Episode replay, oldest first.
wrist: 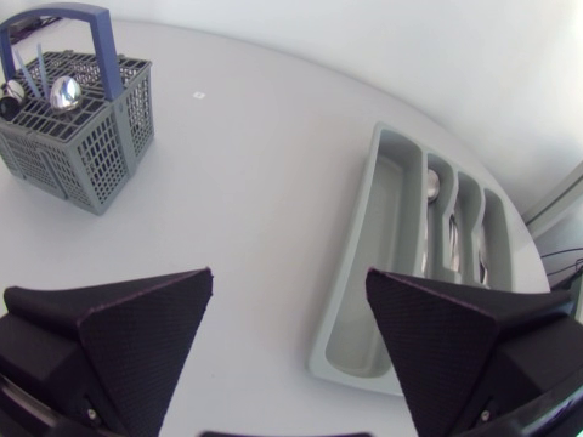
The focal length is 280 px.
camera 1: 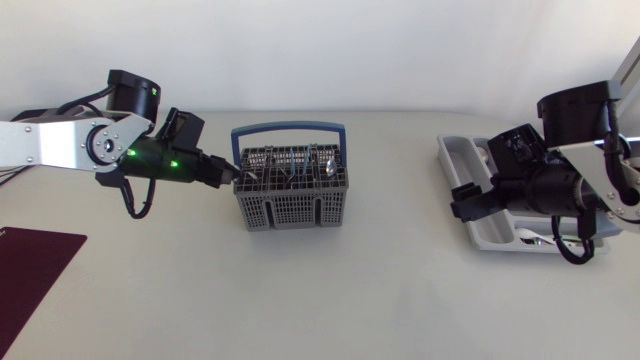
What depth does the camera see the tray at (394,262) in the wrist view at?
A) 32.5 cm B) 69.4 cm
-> A)
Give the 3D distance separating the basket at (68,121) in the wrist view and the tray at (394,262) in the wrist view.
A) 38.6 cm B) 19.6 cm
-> A)
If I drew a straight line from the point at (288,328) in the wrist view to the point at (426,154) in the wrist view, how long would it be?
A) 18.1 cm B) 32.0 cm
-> B)
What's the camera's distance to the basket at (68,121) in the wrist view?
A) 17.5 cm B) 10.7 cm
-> A)
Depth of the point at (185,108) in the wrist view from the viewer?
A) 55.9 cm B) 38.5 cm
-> B)
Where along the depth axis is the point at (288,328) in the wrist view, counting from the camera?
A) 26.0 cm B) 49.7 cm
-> A)
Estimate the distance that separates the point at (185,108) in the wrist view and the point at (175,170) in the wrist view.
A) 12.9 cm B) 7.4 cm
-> A)
